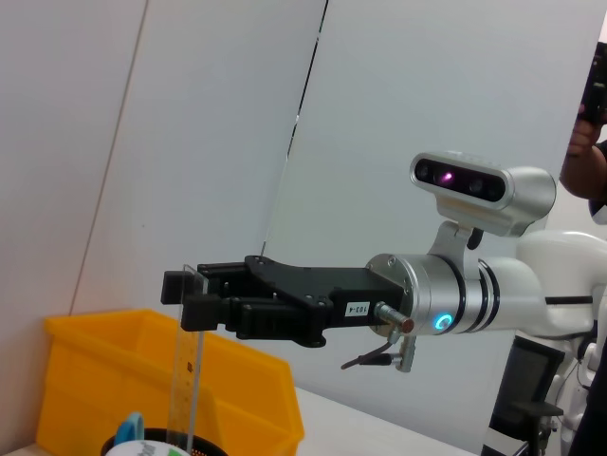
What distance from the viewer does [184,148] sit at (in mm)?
659

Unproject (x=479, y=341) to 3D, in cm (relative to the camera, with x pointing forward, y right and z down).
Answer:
(84.2, 26.4, 16.1)

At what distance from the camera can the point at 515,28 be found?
0.823 metres

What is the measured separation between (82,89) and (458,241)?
33.5cm

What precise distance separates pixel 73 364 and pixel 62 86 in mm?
236

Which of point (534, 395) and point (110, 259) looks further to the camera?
point (534, 395)

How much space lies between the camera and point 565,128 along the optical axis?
811 mm

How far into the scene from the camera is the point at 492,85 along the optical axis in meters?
0.834

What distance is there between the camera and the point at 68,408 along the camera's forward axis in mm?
511

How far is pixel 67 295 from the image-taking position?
1.796 feet

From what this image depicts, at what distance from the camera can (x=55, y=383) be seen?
519 mm

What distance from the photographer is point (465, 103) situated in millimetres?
844

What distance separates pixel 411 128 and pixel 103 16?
50.0cm

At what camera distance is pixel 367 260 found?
888mm

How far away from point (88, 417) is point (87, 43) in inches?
12.52

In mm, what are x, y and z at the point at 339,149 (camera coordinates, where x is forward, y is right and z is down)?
(899, 66, -126)

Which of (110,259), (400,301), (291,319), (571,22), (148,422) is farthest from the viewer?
(571,22)

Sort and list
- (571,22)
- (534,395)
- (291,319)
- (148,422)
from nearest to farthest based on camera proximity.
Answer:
(291,319), (148,422), (571,22), (534,395)

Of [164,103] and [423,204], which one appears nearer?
[164,103]

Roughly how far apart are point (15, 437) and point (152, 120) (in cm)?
32.5

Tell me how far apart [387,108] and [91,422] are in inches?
23.66

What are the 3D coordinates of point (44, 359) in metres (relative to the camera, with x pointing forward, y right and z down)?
(0.537, -0.233, 0.119)
